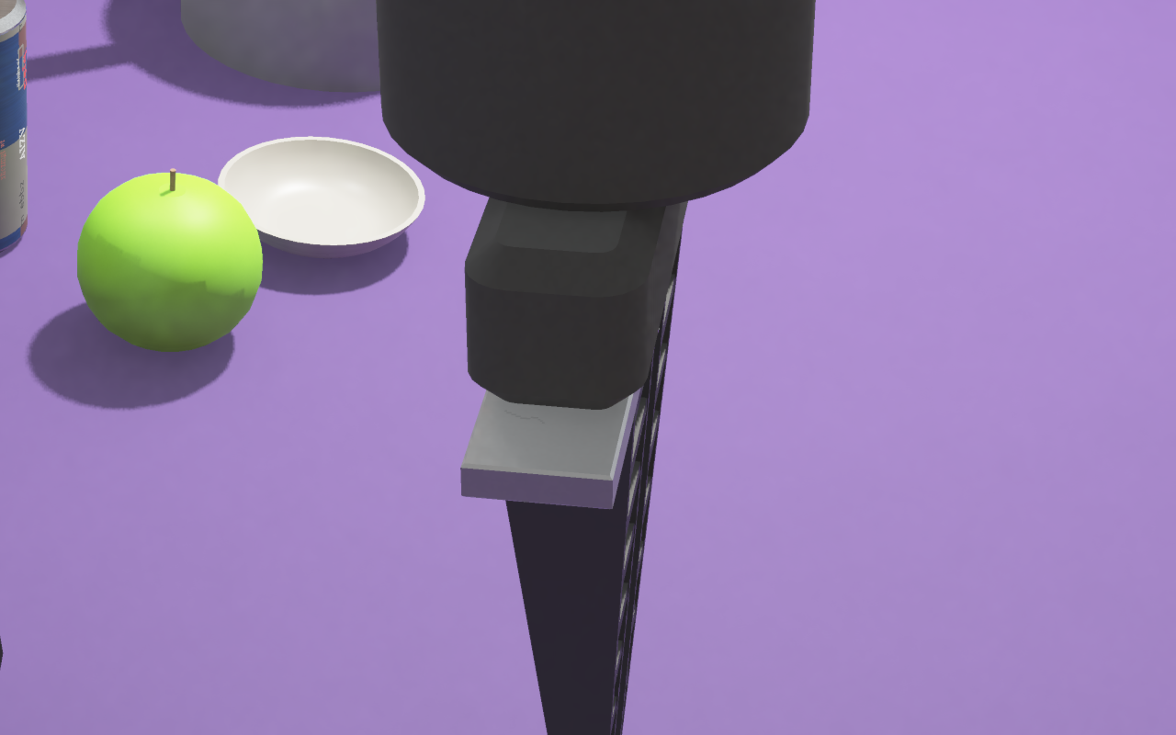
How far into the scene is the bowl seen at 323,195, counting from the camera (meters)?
Approx. 1.213 metres
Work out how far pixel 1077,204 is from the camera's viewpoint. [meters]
Approx. 1.310 metres
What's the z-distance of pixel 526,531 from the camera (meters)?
Approx. 0.394 metres
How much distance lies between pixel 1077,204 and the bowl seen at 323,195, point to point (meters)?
Approx. 0.407 metres
